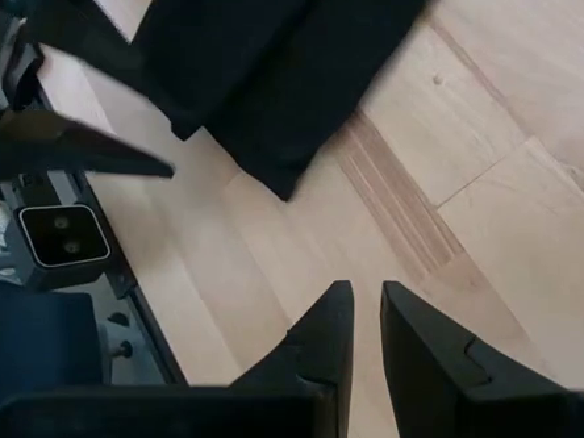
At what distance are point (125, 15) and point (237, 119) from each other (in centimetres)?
12.1

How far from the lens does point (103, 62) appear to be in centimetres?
18.4

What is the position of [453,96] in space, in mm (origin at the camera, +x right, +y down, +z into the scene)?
(67, -51, 172)

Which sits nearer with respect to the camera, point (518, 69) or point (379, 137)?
point (518, 69)

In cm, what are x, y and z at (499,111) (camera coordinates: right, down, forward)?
(8.2, -4.3, 16.2)

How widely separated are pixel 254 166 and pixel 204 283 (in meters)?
0.079

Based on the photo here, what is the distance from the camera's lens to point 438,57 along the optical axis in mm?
174

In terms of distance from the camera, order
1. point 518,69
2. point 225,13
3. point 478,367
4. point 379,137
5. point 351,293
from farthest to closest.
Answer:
point 225,13, point 379,137, point 518,69, point 351,293, point 478,367

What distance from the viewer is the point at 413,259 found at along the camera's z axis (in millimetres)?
185

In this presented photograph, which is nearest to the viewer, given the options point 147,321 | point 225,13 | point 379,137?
point 379,137

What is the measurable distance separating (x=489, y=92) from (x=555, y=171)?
40mm

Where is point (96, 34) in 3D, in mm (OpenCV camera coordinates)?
(-80, -76, 183)

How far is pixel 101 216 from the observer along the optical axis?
301 millimetres

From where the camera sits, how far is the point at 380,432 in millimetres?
197

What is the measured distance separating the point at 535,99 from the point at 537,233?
5.1cm

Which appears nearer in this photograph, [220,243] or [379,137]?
[379,137]

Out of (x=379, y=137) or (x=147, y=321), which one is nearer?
(x=379, y=137)

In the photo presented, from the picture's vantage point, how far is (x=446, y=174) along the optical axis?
0.574ft

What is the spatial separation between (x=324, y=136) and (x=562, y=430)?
177 millimetres

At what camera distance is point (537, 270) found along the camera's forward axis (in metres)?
0.157

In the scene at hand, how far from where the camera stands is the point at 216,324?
253mm

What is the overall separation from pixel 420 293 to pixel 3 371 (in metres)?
1.111

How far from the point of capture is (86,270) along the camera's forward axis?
0.915 ft
